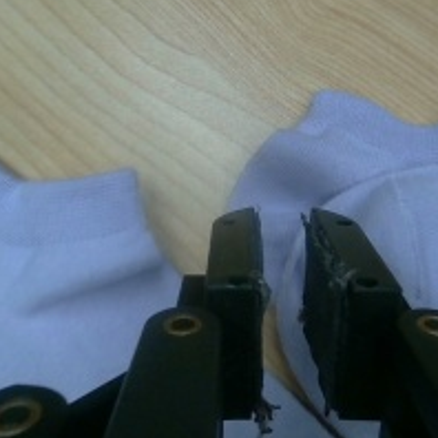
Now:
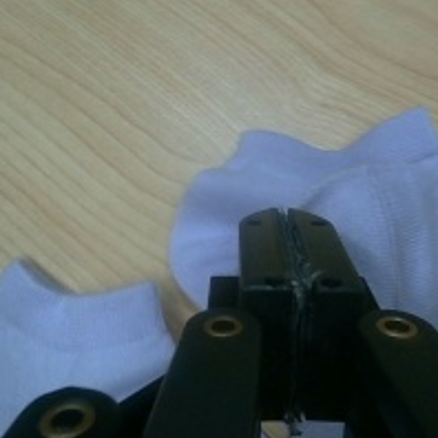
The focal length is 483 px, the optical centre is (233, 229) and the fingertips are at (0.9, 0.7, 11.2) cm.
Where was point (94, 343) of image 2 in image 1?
[56, 237]
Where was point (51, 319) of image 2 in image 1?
[3, 207]
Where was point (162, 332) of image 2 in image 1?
[143, 228]
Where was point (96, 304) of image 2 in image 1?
[61, 191]
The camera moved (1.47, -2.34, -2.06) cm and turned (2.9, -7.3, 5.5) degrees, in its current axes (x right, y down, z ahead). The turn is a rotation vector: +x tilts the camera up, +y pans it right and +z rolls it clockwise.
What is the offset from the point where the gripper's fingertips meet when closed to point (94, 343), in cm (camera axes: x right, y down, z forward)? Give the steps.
In image 1: (56, 237)
Lens distortion: small
Corrected for the turn = (56, 237) rotated by (-2.9, 7.3, -5.5) degrees = (125, 274)
Parallax in y = 274 - 343 = -69 px
Pixels from centre = 274 - 229 = 45 px
Depth = (focal length * move down - pixels from centre * move ahead) / parallax = (483 * (-2.34) - 45 * (-2.06)) / (-69) = (-1130.22 - (-92.7)) / (-69) = -1037.52 / (-69) = 15.0 cm
Right of the camera = (x - centre x) * depth / focal length = (94 - 233) * 15.0 / 483 = -4.3 cm
Down from the camera = (y - centre y) * depth / focal length = (343 - 229) * 15.0 / 483 = 3.5 cm
From the fingertips = (right, down, depth) - fingertips = (-4.3, 3.5, 15.0) - (0.9, 0.7, 11.2) = (-5.2, 2.8, 3.8) cm
Between the fingers? no
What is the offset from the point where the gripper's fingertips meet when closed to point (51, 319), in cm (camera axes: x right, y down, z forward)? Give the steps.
In image 1: (3, 207)
Lens distortion: small
Corrected for the turn = (3, 207) rotated by (-2.9, 7.3, -5.5) degrees = (75, 250)
Parallax in y = 250 - 319 = -69 px
Pixels from centre = 250 - 229 = 21 px
Depth = (focal length * move down - pixels from centre * move ahead) / parallax = (483 * (-2.34) - 21 * (-2.06)) / (-69) = (-1130.22 - (-43.26)) / (-69) = -1086.96 / (-69) = 15.8 cm
Right of the camera = (x - centre x) * depth / focal length = (51 - 233) * 15.8 / 483 = -6.0 cm
Down from the camera = (y - centre y) * depth / focal length = (319 - 229) * 15.8 / 483 = 2.9 cm
From the fingertips = (right, down, depth) - fingertips = (-6.0, 2.9, 15.8) - (0.9, 0.7, 11.2) = (-6.9, 2.2, 4.6) cm
Between the fingers? no
